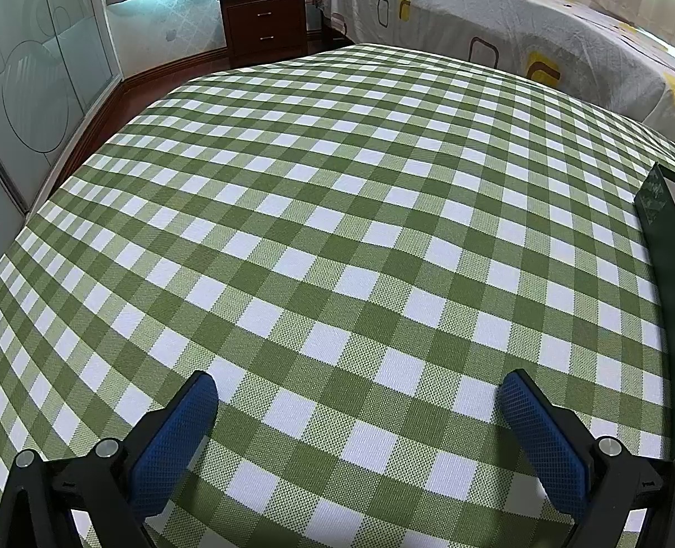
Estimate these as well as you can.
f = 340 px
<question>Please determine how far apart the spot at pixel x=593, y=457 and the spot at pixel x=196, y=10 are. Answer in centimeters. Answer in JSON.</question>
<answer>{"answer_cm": 240.9}</answer>
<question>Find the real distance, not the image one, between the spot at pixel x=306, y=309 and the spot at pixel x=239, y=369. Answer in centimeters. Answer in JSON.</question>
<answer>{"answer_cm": 3.5}</answer>
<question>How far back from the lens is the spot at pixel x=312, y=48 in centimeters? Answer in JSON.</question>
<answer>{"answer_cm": 172.7}</answer>
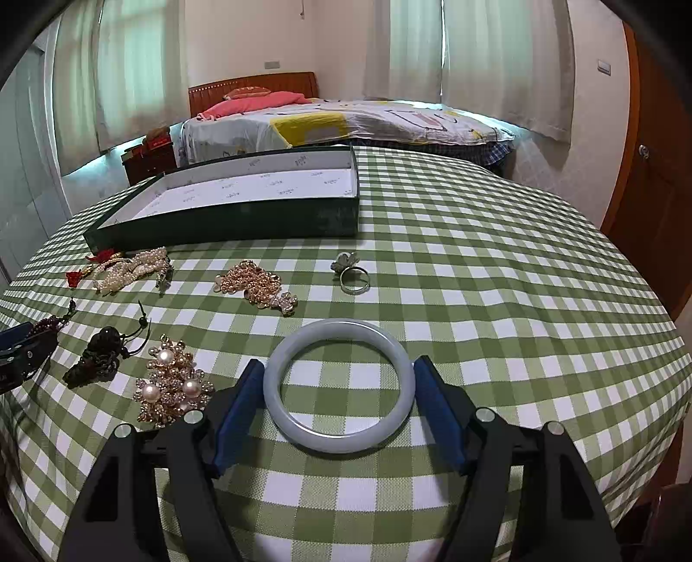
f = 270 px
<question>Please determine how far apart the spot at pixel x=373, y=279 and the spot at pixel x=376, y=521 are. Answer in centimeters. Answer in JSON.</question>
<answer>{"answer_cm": 14.3}</answer>
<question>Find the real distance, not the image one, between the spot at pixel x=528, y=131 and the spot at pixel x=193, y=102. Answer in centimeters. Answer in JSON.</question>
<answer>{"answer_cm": 266.6}</answer>
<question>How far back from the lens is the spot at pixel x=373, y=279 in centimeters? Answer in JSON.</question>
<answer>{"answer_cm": 17.7}</answer>
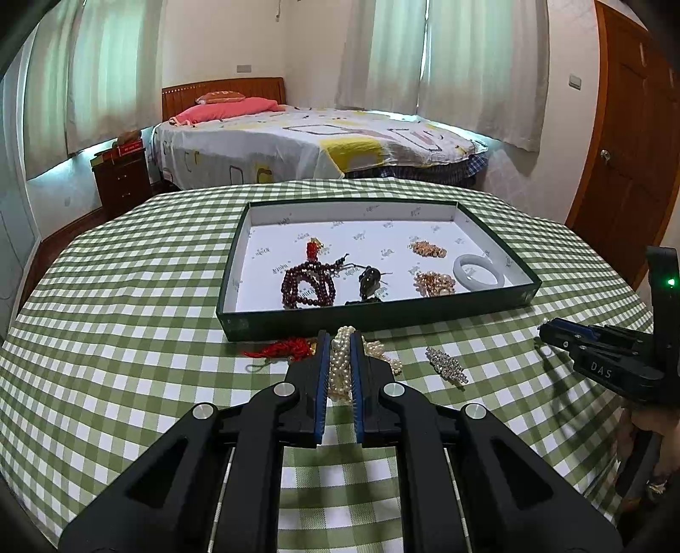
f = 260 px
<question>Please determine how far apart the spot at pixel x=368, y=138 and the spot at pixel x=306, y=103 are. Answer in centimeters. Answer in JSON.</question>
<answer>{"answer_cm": 220.3}</answer>
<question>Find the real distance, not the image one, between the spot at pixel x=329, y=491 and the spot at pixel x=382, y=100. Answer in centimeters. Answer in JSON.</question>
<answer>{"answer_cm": 217.7}</answer>
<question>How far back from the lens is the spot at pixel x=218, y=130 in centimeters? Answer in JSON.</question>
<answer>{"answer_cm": 85.3}</answer>
